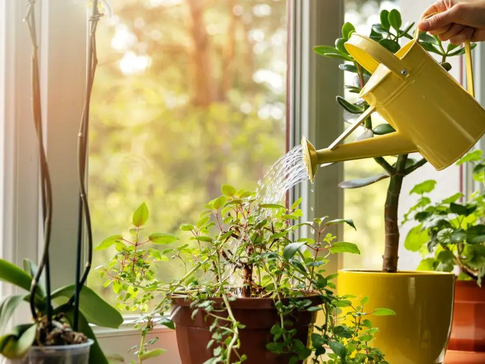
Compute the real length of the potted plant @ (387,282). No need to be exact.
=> 2 feet.
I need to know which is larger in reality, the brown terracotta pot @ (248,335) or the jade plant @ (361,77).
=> The jade plant.
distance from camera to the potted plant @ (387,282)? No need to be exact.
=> 5 feet.
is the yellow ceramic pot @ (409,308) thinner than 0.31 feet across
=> No.
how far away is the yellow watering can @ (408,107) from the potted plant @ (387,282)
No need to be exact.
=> 1 foot.
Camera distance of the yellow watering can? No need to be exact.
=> 4 feet.
